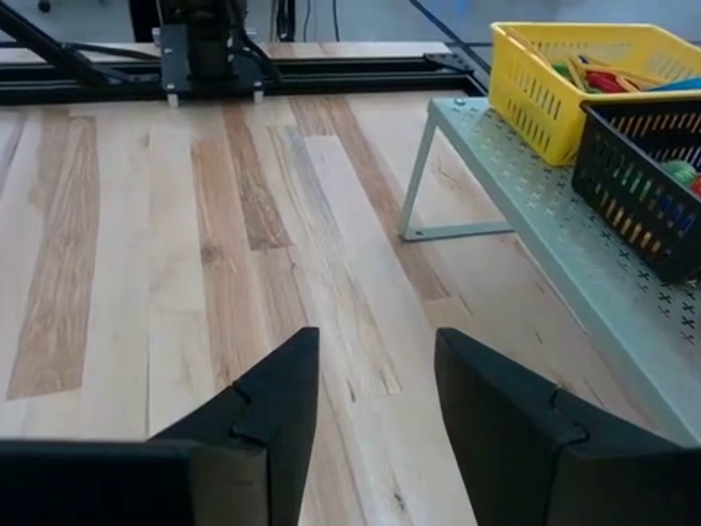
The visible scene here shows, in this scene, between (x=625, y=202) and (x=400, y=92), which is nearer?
(x=625, y=202)

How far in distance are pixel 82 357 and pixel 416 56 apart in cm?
64.3

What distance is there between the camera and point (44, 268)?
384mm

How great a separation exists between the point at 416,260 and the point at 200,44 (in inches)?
15.17

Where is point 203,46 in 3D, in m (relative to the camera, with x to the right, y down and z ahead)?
(-0.181, -0.268, 0.578)

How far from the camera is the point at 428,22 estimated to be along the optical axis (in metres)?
3.453

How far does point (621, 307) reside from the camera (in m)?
0.240

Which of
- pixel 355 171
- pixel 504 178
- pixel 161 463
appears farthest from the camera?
pixel 355 171

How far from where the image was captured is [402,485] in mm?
301

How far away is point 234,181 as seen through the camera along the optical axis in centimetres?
49.7

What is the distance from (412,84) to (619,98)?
454mm

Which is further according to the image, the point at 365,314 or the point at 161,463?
the point at 365,314

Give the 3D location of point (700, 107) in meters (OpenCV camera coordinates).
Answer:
(0.219, -0.097, 0.303)

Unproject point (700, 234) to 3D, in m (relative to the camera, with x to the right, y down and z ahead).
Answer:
(0.161, -0.013, 0.223)

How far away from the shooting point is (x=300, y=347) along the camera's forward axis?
93mm

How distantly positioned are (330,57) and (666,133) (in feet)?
1.691

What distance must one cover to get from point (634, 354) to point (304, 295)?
0.247m

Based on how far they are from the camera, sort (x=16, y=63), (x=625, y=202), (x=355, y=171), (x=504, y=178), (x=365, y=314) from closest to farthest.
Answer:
(x=625, y=202) → (x=504, y=178) → (x=365, y=314) → (x=355, y=171) → (x=16, y=63)

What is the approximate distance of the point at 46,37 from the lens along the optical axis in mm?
517

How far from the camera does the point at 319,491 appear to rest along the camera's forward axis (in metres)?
0.291

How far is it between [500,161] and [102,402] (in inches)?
12.33

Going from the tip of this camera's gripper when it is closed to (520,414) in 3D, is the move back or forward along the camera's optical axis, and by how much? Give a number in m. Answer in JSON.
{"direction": "back", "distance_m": 0.043}

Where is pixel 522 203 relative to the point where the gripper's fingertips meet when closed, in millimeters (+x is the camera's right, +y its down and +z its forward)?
(97, -55, 181)

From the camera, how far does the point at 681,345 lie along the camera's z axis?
0.226 metres

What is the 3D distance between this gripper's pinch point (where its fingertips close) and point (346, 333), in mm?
271

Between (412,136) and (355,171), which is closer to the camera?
(355,171)

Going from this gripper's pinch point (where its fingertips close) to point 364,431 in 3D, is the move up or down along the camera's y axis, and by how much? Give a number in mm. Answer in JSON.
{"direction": "down", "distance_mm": 96}
